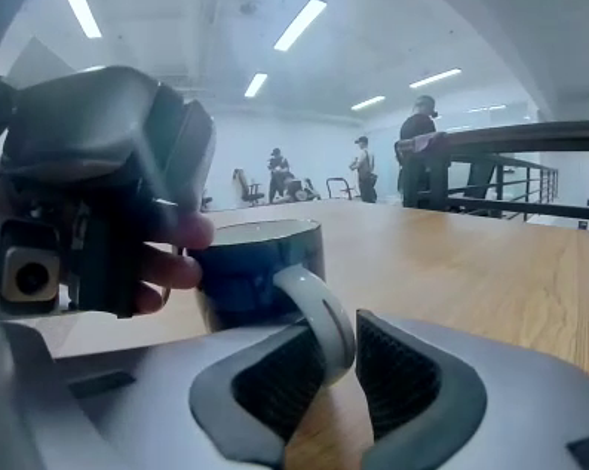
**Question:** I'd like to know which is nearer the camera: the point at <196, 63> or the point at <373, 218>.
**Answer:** point at <373, 218>

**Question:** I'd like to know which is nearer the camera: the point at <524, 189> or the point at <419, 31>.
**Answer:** point at <524, 189>

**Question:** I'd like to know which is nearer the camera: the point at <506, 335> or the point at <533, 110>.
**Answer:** point at <506, 335>

